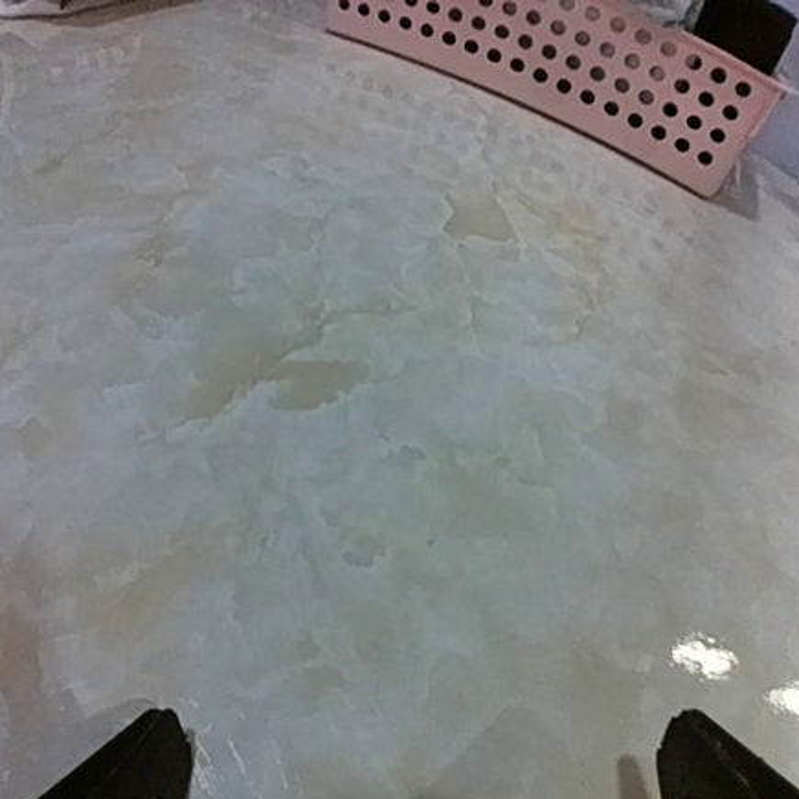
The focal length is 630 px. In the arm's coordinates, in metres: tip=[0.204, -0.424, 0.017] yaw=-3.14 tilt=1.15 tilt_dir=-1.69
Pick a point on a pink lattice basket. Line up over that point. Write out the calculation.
Pink lattice basket: at (629, 81)
Spot straight below the gripper: (400, 770)
Gap right in the picture ≈ 0.107 m
Gap up in the picture ≈ 0.318 m
Picture right, in the arm's axes = (cos(yaw), sin(yaw)) = (cos(-3.14), sin(-3.14)) = (-1.000, -0.002)
Picture up, in the arm's axes = (-sin(yaw), cos(yaw)) = (0.002, -1.000)
Move = gap right * picture right + gap up * picture up = 0.107 * (-1.000, -0.002) + 0.318 * (0.002, -1.000) = (-0.106, -0.318) m
Target = tip + move = (0.204, -0.424) + (-0.106, -0.318) = (0.098, -0.742) m
Distance to move = sqrt((-0.106)^2 + (-0.318)^2) = 0.335 m
Already lined up (within 0.02 m)? 0.335 >= 0.02, so no
